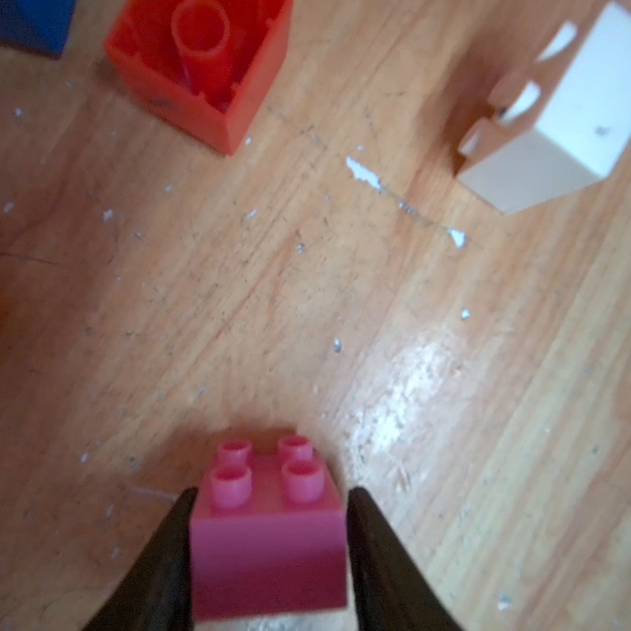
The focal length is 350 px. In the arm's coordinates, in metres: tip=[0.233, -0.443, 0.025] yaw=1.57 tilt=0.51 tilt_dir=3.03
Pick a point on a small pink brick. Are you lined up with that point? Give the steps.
Small pink brick: at (267, 551)
Spot straight below the gripper: (273, 505)
Offset right in the picture ≈ -0.002 m
Offset up in the picture ≈ 0.002 m
Picture right, in the arm's axes = (cos(yaw), sin(yaw)) = (cos(1.57), sin(1.57)) = (0.001, 1.000)
Picture up, in the arm's axes = (-sin(yaw), cos(yaw)) = (-1.000, 0.001)
Move = offset right · picture right + offset up · picture up = -0.002 · (0.001, 1.000) + 0.002 · (-1.000, 0.001) = (-0.002, -0.002) m
Target = tip + move = (0.233, -0.443) + (-0.002, -0.002) = (0.231, -0.445) m
Length of the move = √((-0.002)² + (-0.002)²) = 0.003 m
Lined up (within 0.02 m)? 0.003 < 0.02, so yes
